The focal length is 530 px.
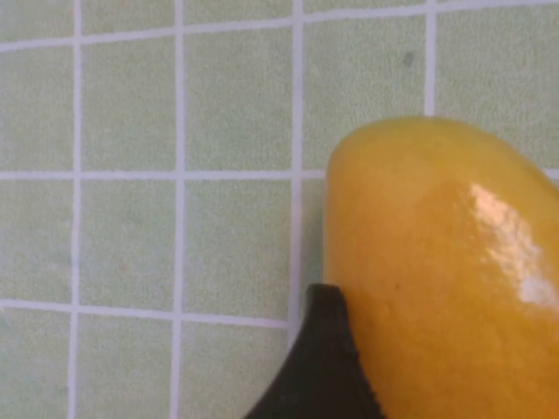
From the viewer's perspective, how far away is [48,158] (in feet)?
0.675

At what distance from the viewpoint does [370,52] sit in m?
0.169

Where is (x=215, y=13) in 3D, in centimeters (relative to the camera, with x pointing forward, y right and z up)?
(18.4, -2.1, 7.1)

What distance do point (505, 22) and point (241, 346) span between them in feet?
0.435

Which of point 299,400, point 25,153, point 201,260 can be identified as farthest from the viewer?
point 25,153

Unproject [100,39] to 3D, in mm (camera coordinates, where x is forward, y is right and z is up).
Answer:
(198, -66, 66)

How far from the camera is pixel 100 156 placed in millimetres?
199

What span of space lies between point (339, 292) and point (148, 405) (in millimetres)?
116

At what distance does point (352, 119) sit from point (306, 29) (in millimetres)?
34

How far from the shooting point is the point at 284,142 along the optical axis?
0.582ft

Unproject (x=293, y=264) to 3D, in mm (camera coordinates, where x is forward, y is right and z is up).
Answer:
(177, 6, -16)

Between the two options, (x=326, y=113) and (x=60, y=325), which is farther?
(x=60, y=325)

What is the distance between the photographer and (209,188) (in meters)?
0.185

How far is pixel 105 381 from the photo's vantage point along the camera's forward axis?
19.8 centimetres

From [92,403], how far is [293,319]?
8.5 cm

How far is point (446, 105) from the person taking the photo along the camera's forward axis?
16.2cm

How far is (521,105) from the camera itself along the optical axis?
155 millimetres

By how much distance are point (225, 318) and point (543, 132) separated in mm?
116

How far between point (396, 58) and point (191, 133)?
74 mm

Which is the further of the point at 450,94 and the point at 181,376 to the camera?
the point at 181,376

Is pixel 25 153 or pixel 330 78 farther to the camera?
pixel 25 153

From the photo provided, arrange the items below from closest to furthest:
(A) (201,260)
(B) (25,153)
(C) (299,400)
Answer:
(C) (299,400) < (A) (201,260) < (B) (25,153)

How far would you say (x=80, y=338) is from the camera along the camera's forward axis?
0.661 ft
